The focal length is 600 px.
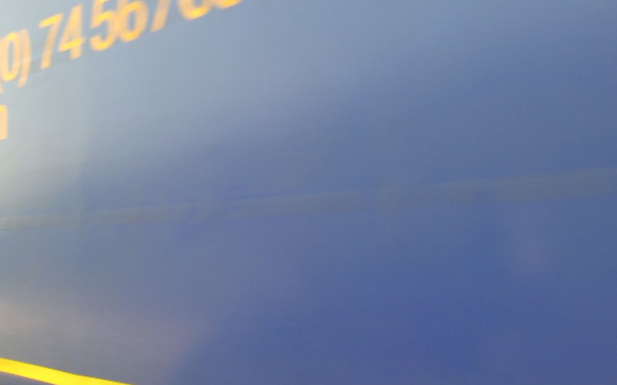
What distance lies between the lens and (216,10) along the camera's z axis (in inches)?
57.7

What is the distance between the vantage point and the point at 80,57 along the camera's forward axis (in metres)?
2.04

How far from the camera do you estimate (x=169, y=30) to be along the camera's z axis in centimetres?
156

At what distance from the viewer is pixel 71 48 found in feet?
6.04

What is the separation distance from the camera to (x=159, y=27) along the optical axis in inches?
62.0

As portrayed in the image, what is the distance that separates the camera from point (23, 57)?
6.72 feet

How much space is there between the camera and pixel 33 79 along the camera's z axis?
199 cm
